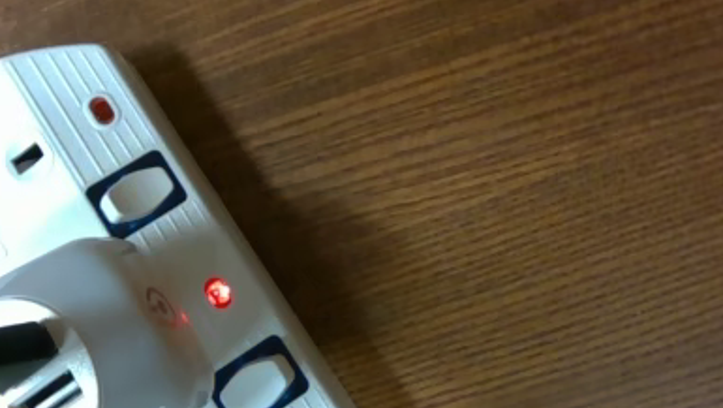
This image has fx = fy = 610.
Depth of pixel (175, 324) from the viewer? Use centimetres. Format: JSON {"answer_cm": 12.2}
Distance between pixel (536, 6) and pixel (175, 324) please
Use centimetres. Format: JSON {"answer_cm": 11.9}
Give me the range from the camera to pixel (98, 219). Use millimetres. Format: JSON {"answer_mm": 144}
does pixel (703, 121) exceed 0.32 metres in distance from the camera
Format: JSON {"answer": false}
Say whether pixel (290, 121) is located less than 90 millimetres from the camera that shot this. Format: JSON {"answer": false}
